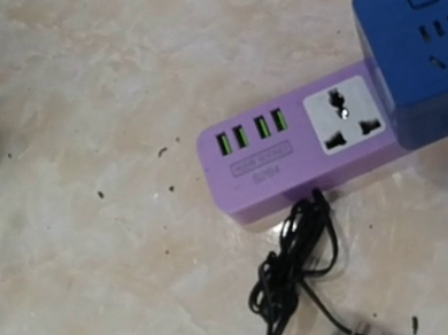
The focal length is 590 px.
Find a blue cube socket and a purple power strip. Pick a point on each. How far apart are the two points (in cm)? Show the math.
Blue cube socket: pixel (445, 49), depth ≈ 23.6 cm
Purple power strip: pixel (259, 178), depth ≈ 29.0 cm
Difference across the image ≈ 10.1 cm
Depth difference = 29.0 − 23.6 = 5.4 cm
Distance = √(difference across the image² + depth difference²) = √(10.1² + 5.4²) = 11.5 cm
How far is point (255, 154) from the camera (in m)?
0.296
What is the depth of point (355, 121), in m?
0.293
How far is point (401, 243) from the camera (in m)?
0.295
